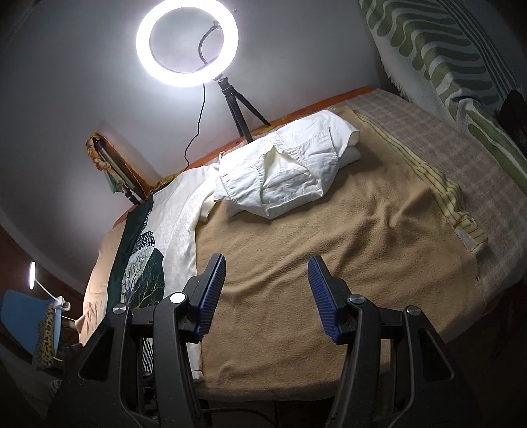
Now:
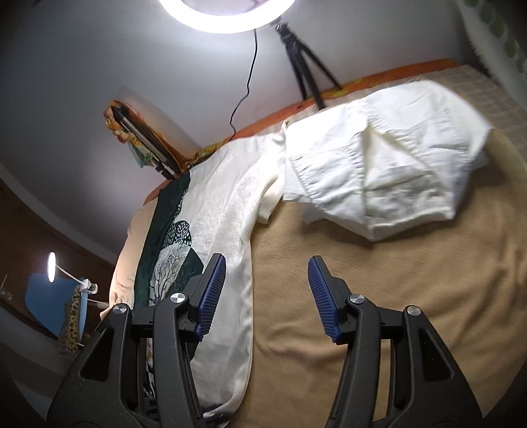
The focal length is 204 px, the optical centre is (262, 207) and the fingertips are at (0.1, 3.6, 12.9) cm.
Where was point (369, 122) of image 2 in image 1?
[274, 147]
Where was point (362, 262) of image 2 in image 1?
[264, 231]
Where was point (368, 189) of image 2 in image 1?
[265, 188]
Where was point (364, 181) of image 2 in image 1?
[264, 183]
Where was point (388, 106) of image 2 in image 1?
[291, 134]
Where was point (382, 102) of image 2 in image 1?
[287, 132]
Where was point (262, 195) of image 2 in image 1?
[203, 202]
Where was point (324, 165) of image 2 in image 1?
[240, 177]
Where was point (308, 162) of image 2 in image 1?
[230, 176]
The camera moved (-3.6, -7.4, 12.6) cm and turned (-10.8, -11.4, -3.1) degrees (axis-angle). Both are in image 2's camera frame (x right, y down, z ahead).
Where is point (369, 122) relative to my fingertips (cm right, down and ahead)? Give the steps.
Match in image 1: (274, 147)
Lens distortion: too large to triangulate
Depth ≈ 21.1 cm
Right of the camera ≈ 13.3 cm
Down from the camera ≈ -10.5 cm
Offset = (right, down, depth) − fingertips = (13.3, -10.5, 21.1) − (0.1, 3.6, 12.9) = (13.2, -14.1, 8.2) cm
Would closing now pinch that exact spot? no
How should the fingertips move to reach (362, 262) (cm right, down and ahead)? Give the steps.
Match in image 1: (264, 231)
Lens distortion: too large to triangulate
Depth ≈ 18.0 cm
Right of the camera ≈ 10.1 cm
Down from the camera ≈ 5.5 cm
Offset = (right, down, depth) − fingertips = (10.1, 5.5, 18.0) − (0.1, 3.6, 12.9) = (10.0, 1.9, 5.1) cm
Would closing now pinch that exact spot? no
